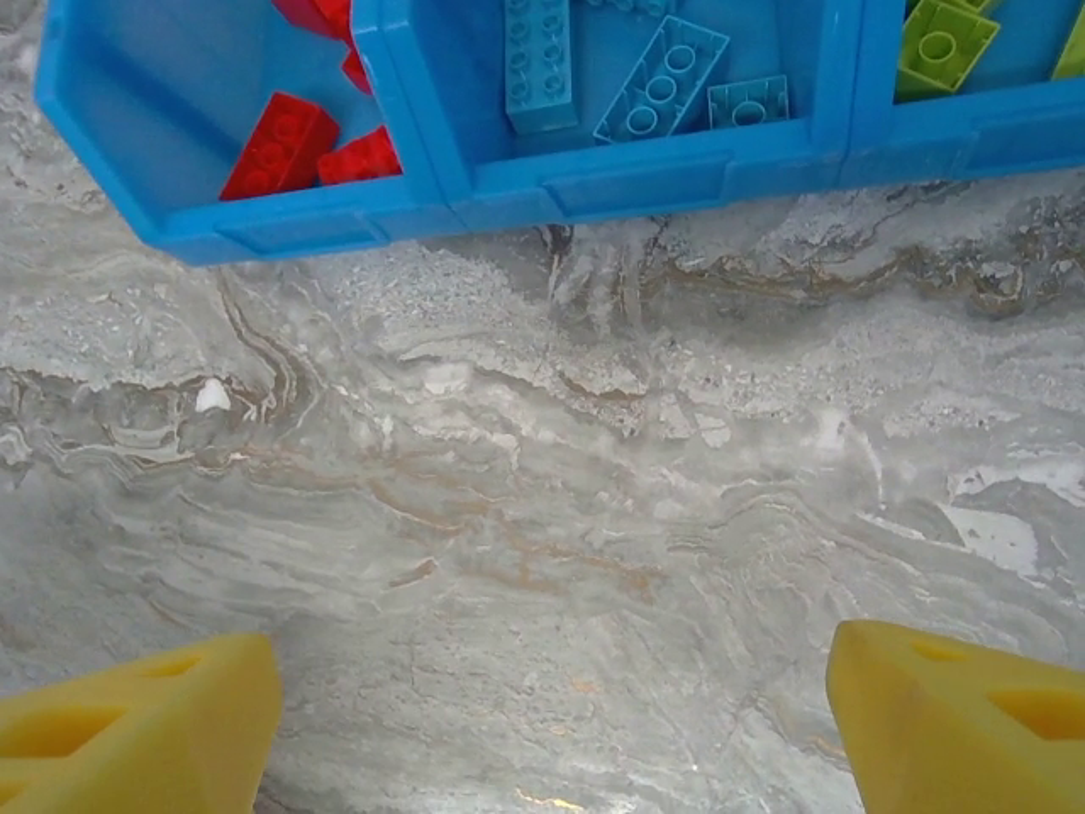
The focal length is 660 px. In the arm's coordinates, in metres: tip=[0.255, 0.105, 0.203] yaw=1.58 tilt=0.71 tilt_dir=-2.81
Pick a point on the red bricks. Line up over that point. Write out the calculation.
Red bricks: pixel (280, 144)
Where the gripper would land: (673, 591)
Offset right in the image ≈ -0.178 m
Offset up in the image ≈ 0.220 m
Image right, in the arm's axes = (cos(yaw), sin(yaw)) = (cos(1.58), sin(1.58)) = (-0.009, 1.000)
Image up, in the arm's axes = (-sin(yaw), cos(yaw)) = (-1.000, -0.009)
Move = offset right × image right + offset up × image up = -0.178 × (-0.009, 1.000) + 0.220 × (-1.000, -0.009) = (-0.218, -0.180) m
New position = tip + move = (0.255, 0.105) + (-0.218, -0.180) = (0.037, -0.075) m
Distance to move = √((-0.218)² + (-0.180)²) = 0.283 m
Lined up already (within 0.02 m)? 0.283 ≥ 0.02, so no
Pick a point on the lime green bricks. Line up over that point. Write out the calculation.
Lime green bricks: pixel (946, 41)
Where the gripper would land: (673, 591)
Offset right in the image ≈ 0.123 m
Offset up in the image ≈ 0.212 m
Image right, in the arm's axes = (cos(yaw), sin(yaw)) = (cos(1.58), sin(1.58)) = (-0.009, 1.000)
Image up, in the arm's axes = (-sin(yaw), cos(yaw)) = (-1.000, -0.009)
Move = offset right × image right + offset up × image up = 0.123 × (-0.009, 1.000) + 0.212 × (-1.000, -0.009) = (-0.213, 0.121) m
New position = tip + move = (0.255, 0.105) + (-0.213, 0.121) = (0.042, 0.226) m
Distance to move = √((-0.213)² + 0.121²) = 0.245 m
Lined up already (within 0.02 m)? 0.245 ≥ 0.02, so no
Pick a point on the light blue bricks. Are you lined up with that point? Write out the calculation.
Light blue bricks: pixel (662, 78)
Where the gripper would land: (673, 591)
Offset right in the image ≈ 0.011 m
Offset up in the image ≈ 0.217 m
Image right, in the arm's axes = (cos(yaw), sin(yaw)) = (cos(1.58), sin(1.58)) = (-0.009, 1.000)
Image up, in the arm's axes = (-sin(yaw), cos(yaw)) = (-1.000, -0.009)
Move = offset right × image right + offset up × image up = 0.011 × (-0.009, 1.000) + 0.217 × (-1.000, -0.009) = (-0.217, 0.009) m
New position = tip + move = (0.255, 0.105) + (-0.217, 0.009) = (0.038, 0.114) m
Distance to move = √((-0.217)² + 0.009²) = 0.217 m
Lined up (within 0.02 m)? 0.217 ≥ 0.02, so no
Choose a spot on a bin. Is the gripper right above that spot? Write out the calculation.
Bin: pixel (646, 177)
Where the gripper would land: (673, 591)
Offset right in the image ≈ 0.004 m
Offset up in the image ≈ 0.156 m
Image right, in the arm's axes = (cos(yaw), sin(yaw)) = (cos(1.58), sin(1.58)) = (-0.009, 1.000)
Image up, in the arm's axes = (-sin(yaw), cos(yaw)) = (-1.000, -0.009)
Move = offset right × image right + offset up × image up = 0.004 × (-0.009, 1.000) + 0.156 × (-1.000, -0.009) = (-0.156, 0.003) m
New position = tip + move = (0.255, 0.105) + (-0.156, 0.003) = (0.099, 0.108) m
Distance to move = √((-0.156)² + 0.003²) = 0.156 m
Lined up (within 0.02 m)? 0.156 ≥ 0.02, so no
